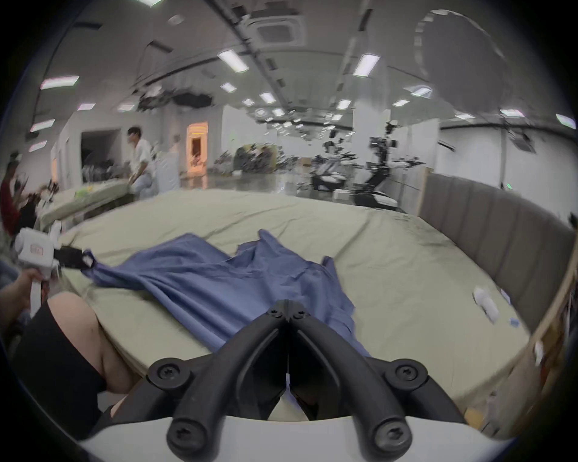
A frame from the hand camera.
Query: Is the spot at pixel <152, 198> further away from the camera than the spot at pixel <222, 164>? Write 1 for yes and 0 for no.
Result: 0
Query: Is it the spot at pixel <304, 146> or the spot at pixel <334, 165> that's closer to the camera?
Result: spot at pixel <334, 165>
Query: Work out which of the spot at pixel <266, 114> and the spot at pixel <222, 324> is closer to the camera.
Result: spot at pixel <222, 324>
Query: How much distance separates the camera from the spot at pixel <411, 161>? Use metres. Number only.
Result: 1.98
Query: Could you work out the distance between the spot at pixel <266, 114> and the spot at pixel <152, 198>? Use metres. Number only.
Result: 8.07
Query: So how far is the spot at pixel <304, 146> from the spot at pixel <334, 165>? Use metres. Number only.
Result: 4.03
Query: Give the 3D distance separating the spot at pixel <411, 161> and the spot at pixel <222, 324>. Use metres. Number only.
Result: 2.83
